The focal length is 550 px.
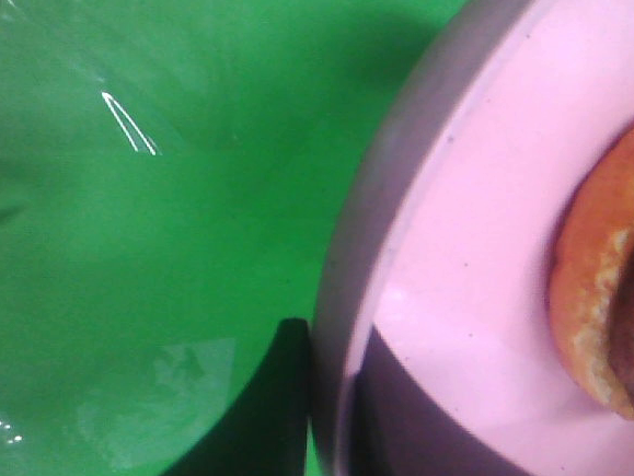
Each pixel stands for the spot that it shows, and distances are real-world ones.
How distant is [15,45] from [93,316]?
0.099 m

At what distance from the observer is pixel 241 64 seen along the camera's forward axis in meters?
0.203

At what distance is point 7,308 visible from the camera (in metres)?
0.187

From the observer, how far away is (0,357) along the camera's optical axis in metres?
0.191

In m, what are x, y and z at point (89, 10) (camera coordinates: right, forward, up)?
(-0.072, 0.171, 0.072)

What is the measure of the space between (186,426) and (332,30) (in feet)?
0.600

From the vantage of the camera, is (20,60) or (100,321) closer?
(20,60)

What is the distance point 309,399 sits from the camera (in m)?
0.102

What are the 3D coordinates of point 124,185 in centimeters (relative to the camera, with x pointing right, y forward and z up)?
(-6.9, 19.7, 1.9)

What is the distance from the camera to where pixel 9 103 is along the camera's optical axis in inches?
6.62

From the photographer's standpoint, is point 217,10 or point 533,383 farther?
point 217,10

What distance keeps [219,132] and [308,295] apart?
0.094 m

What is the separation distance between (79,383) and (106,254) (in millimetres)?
52

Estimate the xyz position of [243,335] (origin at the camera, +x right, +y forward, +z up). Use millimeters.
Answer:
(-33, 248, -44)

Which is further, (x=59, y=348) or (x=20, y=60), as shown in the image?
(x=59, y=348)

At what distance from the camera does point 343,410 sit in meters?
0.098

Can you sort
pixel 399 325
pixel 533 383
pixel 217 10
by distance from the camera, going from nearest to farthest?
pixel 399 325
pixel 533 383
pixel 217 10

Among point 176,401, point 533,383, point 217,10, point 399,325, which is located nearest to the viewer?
point 399,325

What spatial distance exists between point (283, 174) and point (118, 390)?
0.109 metres

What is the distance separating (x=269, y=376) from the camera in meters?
0.090

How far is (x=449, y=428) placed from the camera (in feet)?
0.263

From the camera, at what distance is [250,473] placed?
0.210ft

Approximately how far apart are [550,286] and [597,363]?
2.2 cm
